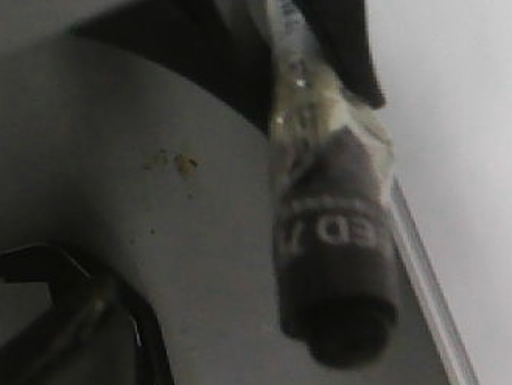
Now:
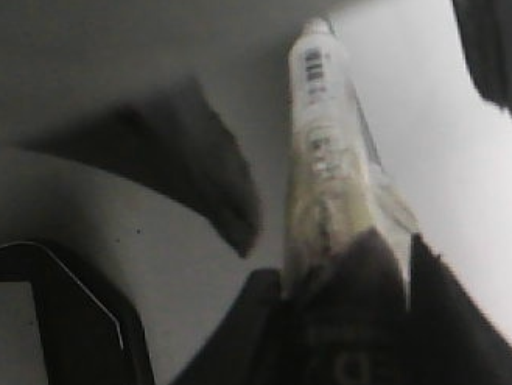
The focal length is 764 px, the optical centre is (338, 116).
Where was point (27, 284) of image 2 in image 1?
[44, 284]
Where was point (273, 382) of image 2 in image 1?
on the gripper
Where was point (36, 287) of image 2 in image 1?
[53, 287]
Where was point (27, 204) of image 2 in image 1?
[42, 208]
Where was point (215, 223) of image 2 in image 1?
moved
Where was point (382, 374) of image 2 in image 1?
on the gripper
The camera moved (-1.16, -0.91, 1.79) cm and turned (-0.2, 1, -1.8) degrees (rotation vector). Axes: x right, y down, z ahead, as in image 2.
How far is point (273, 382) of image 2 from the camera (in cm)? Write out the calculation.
In image 1: it moves with the camera, so can't triangulate
Estimated depth ~ 8.1 cm
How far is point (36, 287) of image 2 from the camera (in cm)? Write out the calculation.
In image 1: (53, 287)
Lens distortion: small
Without the rotation = (53, 287) rotated by (0.2, -1, 1.8) degrees = (33, 276)
Shift in y = 276 - 287 = -11 px
Pixels from centre = 276 - 116 = 160 px
Depth = (focal length * move down - pixels from centre * move ahead) / shift = (764 * (-0.91) - 160 * 1.79) / (-11) = (-695.24 - 286.4) / (-11) = -981.64 / (-11) = 89.2 cm
